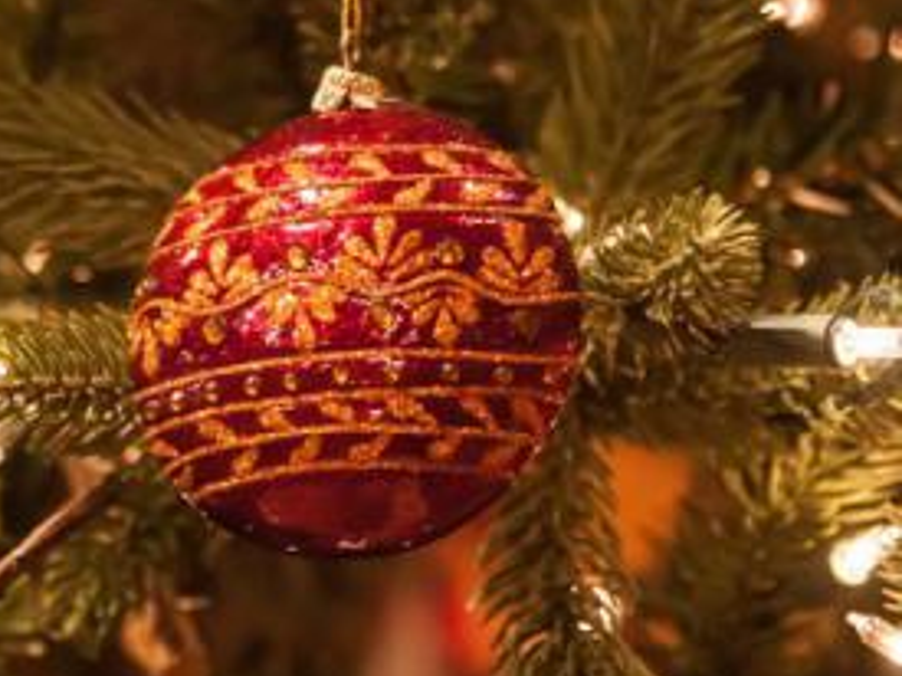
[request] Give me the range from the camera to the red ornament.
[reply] 55.8 centimetres
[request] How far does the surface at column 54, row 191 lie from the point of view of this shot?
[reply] 66.4 centimetres
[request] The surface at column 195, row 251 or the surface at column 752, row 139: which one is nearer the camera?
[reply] the surface at column 195, row 251
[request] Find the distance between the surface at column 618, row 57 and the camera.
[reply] 67.6 centimetres
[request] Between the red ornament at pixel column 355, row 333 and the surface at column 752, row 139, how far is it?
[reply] 17.5 centimetres
